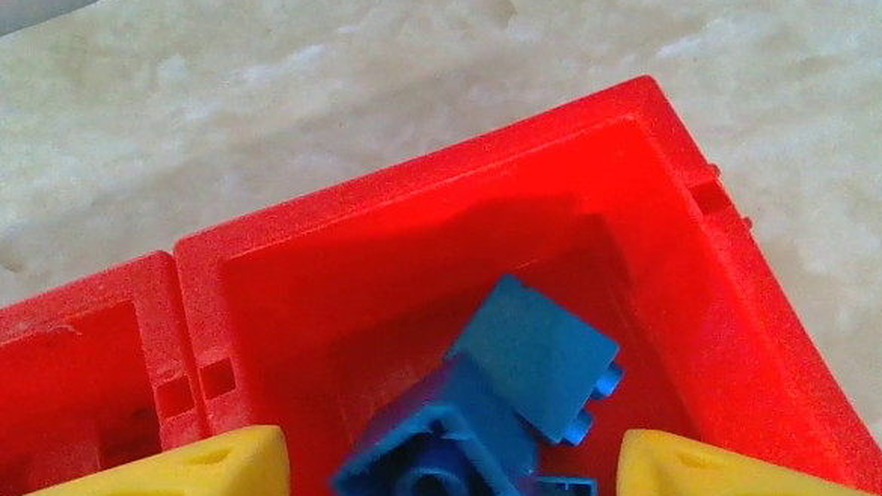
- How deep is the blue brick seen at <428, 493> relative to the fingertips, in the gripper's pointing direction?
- The blue brick seen at <428, 493>: 2.4 cm.
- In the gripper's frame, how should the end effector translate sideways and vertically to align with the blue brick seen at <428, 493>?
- You'd move 0.5 cm to the left and 3.6 cm down.
